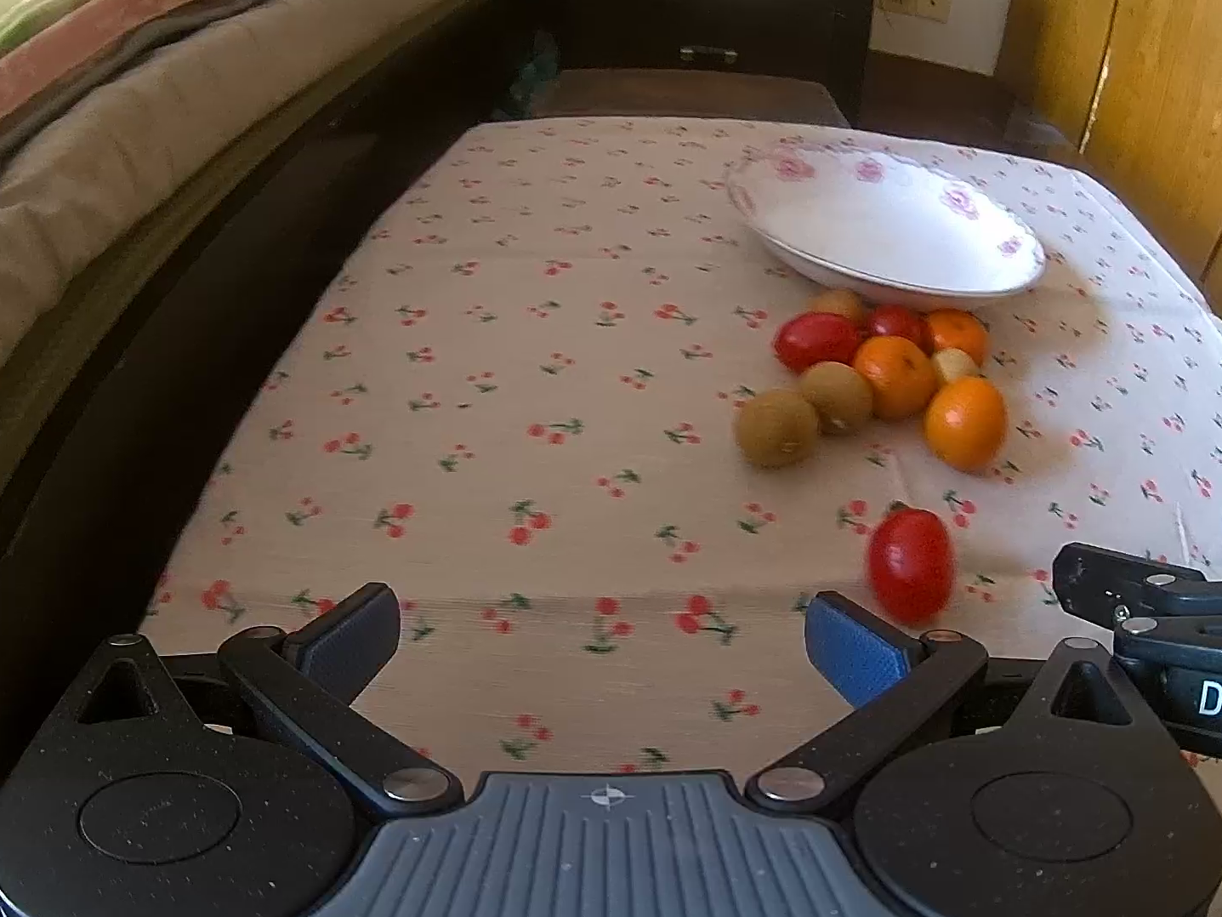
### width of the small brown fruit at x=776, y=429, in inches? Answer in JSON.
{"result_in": 1.2}

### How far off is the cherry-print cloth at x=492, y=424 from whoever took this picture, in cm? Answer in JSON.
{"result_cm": 24.3}

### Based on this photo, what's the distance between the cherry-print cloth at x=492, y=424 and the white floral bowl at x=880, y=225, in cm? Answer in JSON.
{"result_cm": 26.3}

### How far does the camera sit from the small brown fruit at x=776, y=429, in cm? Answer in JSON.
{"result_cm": 21.4}

